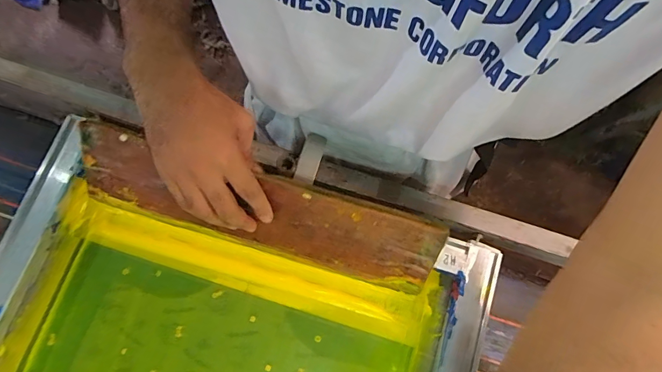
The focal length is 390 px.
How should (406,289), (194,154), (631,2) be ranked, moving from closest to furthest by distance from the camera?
(631,2) → (194,154) → (406,289)

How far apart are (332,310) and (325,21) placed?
312 millimetres

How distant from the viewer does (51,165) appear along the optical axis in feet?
1.517

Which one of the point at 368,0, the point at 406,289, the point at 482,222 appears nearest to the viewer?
the point at 368,0

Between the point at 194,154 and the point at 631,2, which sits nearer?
the point at 631,2

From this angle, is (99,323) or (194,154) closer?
(194,154)

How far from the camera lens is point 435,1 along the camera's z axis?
23.4 centimetres

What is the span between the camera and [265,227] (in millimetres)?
421

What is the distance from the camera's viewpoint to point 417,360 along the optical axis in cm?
43.7

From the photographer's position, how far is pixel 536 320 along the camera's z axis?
30.6 cm

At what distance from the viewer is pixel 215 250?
457mm

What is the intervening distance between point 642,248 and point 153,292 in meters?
0.453

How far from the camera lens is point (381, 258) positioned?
41.7 centimetres

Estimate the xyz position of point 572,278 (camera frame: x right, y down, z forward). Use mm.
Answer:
(177, 68, 283)

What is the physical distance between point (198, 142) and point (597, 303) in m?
0.326

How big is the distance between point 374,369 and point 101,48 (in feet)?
5.409

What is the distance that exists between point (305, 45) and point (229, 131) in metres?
0.106

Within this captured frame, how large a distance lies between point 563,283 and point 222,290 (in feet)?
1.134

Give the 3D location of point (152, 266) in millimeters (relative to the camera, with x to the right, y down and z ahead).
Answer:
(-206, 93, 458)

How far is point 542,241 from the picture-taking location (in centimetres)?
48.1

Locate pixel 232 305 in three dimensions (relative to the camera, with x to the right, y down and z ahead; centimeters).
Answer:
(-11.2, 13.7, 45.0)

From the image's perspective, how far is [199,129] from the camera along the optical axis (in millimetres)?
343
